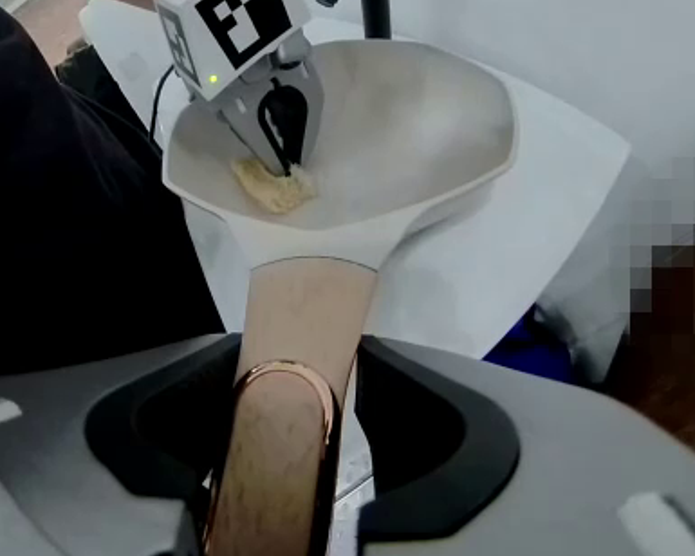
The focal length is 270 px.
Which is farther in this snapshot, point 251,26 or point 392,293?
point 392,293

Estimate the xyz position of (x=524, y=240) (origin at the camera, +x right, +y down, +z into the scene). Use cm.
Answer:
(14.0, -2.3, 20.1)

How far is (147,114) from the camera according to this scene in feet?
1.65

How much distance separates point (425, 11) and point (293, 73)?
320mm

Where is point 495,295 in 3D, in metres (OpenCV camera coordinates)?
(0.106, 0.015, 0.192)

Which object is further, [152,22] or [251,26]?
[152,22]

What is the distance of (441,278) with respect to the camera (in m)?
0.20

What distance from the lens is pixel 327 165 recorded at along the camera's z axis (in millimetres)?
276

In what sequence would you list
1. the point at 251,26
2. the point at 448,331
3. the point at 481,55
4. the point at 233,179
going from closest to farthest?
the point at 251,26
the point at 448,331
the point at 233,179
the point at 481,55

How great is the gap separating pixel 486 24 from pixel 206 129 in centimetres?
38.6

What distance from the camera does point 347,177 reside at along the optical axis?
269 millimetres

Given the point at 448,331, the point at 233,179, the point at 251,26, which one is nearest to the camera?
the point at 251,26

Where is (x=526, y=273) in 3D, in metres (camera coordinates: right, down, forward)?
(0.133, 0.002, 0.193)

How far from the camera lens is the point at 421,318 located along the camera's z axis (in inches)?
7.66

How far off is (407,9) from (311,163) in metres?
0.35

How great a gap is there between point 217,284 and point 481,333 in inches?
7.85

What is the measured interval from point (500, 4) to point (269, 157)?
35.1 centimetres

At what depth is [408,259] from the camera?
0.21m

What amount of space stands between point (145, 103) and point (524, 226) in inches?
31.91

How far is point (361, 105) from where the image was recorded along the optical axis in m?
0.27

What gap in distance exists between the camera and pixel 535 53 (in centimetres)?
23.5

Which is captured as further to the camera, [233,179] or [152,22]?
[152,22]

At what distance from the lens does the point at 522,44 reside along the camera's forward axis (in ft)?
0.78
